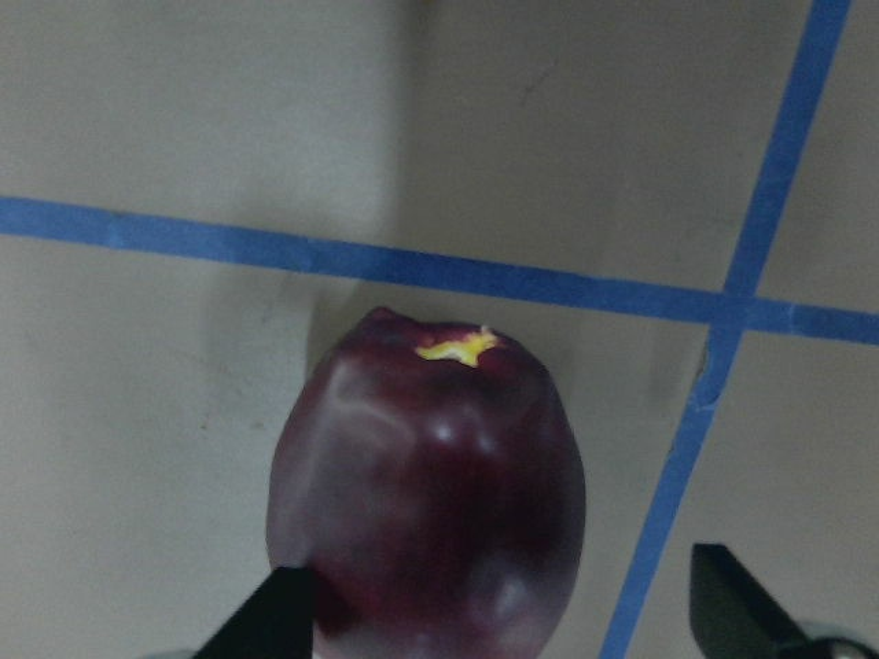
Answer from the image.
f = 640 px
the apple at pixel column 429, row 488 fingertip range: 43 millimetres.
